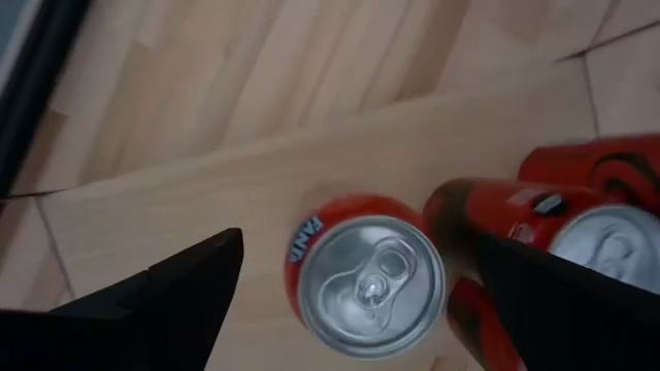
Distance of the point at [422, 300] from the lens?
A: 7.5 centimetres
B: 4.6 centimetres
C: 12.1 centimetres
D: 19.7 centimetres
C
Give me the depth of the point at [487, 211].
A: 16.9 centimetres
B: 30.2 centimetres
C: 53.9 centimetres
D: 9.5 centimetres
A
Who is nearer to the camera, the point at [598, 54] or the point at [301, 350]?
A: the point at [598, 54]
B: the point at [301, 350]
B
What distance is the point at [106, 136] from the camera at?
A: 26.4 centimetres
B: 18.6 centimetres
A
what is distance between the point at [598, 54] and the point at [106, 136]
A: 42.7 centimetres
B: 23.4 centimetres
A
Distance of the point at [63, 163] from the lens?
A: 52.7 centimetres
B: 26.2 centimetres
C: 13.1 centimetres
B
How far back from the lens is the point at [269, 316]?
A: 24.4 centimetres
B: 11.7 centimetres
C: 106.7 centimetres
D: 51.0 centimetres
A
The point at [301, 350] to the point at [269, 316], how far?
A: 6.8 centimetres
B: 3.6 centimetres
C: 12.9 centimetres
B
